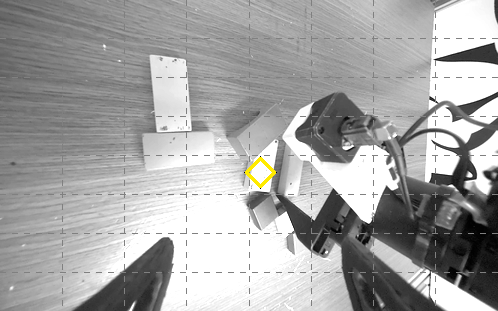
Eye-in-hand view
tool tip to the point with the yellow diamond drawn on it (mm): 114
